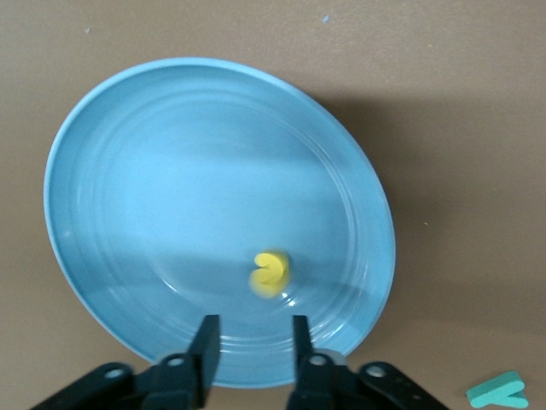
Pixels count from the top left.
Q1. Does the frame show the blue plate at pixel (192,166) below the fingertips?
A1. no

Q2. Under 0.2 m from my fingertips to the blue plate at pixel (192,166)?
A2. yes

